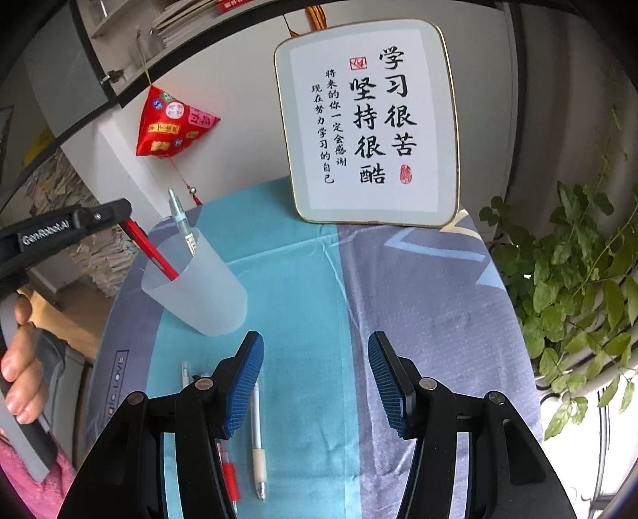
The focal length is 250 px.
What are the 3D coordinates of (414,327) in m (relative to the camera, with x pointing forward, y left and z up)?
(0.192, -0.082, -0.046)

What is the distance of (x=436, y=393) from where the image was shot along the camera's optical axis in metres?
0.07

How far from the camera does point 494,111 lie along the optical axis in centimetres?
40.6

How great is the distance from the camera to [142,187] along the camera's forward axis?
567mm

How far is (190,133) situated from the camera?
444 mm

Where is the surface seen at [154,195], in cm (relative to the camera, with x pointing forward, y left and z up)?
(61.6, 50.8, 24.1)

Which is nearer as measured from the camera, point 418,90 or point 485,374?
point 485,374

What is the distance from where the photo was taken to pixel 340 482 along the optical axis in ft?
0.43

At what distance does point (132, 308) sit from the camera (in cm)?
32.1

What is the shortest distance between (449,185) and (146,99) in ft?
2.14

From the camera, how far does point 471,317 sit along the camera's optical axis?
0.590 feet

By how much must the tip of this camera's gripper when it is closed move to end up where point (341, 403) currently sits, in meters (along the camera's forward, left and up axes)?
(0.043, -0.018, -0.065)

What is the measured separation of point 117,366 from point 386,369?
15.02 inches

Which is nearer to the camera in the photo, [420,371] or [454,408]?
[454,408]

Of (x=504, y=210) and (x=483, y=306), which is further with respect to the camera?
(x=504, y=210)

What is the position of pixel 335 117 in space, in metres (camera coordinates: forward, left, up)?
(0.227, -0.020, 0.168)

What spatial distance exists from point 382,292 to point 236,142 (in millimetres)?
537

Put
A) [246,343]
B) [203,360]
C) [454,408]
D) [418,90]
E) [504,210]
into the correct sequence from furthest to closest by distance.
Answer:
[504,210]
[203,360]
[418,90]
[246,343]
[454,408]

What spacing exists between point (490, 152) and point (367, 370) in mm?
700

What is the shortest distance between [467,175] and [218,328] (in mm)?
735

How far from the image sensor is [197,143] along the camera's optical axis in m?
0.53

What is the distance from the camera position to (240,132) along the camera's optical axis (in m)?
0.52

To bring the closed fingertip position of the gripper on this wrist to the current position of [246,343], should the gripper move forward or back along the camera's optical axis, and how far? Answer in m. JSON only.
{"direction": "back", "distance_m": 0.024}

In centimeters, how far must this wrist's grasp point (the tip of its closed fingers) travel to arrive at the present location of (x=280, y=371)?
9.6

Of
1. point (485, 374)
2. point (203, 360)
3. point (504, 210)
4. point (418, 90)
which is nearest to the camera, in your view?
point (485, 374)

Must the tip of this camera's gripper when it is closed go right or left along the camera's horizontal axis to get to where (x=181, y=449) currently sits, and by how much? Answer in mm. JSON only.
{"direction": "left", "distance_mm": 37}

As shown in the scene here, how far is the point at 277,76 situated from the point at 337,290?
0.853 feet
